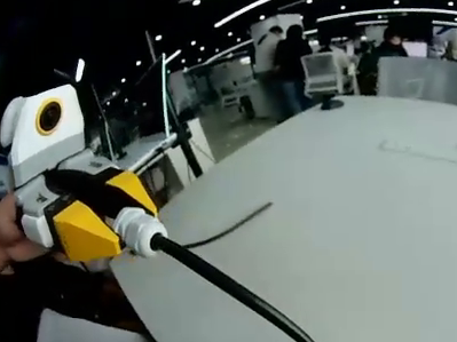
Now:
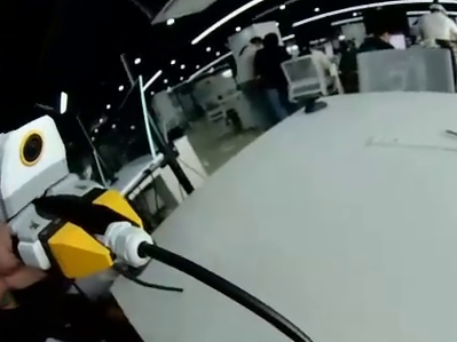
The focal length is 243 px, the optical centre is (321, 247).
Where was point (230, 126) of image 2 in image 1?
[242, 113]
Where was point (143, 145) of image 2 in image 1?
[158, 123]
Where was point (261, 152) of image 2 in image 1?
[273, 144]
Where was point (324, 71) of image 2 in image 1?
[343, 69]
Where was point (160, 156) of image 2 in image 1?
[174, 135]
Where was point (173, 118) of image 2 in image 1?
[186, 99]
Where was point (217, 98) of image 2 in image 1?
[232, 84]
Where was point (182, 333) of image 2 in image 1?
[181, 315]
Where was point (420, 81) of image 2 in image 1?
[437, 92]
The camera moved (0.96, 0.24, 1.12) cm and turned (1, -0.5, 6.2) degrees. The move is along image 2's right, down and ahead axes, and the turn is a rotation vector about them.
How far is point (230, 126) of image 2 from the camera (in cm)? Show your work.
Same point in image 1: (242, 113)
Lens distortion: too large to triangulate
Depth by eye ≈ 390.6 cm
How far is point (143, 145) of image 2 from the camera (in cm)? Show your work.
Same point in image 1: (158, 123)
Lens distortion: too large to triangulate
Depth by eye ≈ 48.8 cm
